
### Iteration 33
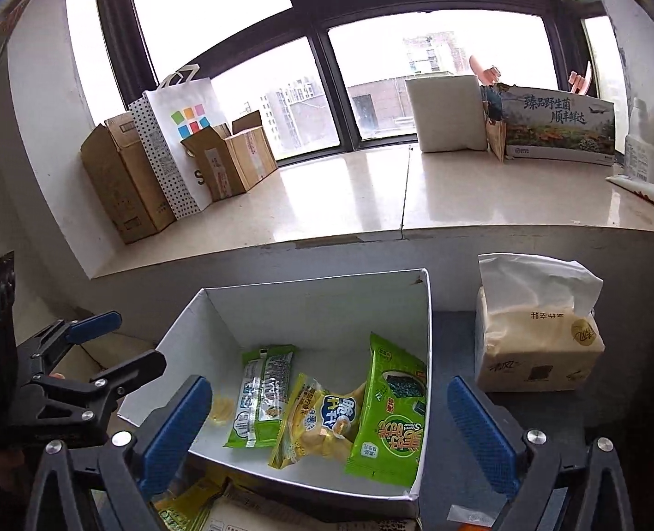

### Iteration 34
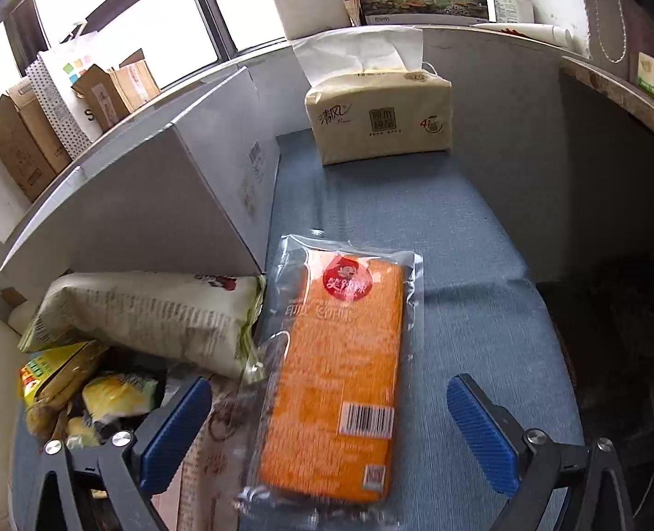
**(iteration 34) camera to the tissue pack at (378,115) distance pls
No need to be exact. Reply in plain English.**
Looks like 0.23 meters.

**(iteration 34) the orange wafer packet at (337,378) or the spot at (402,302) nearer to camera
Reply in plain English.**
The orange wafer packet at (337,378) is in front.

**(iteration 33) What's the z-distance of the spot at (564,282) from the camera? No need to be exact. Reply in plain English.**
0.19 meters from the camera.

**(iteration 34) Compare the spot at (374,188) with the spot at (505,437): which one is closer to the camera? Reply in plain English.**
The spot at (505,437) is nearer.

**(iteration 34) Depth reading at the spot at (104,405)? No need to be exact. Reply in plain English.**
Depth: 0.11 meters.

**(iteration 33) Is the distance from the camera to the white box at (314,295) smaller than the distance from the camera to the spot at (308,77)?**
Yes

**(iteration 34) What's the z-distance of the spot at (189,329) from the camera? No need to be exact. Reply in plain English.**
Approximately 0.13 meters.

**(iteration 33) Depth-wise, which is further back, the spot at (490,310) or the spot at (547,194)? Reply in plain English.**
The spot at (547,194) is deeper.

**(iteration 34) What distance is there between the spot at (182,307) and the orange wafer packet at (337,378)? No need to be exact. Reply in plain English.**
I'd say 0.09 meters.

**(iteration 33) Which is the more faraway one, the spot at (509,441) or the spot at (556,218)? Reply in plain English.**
The spot at (556,218) sits farther back.

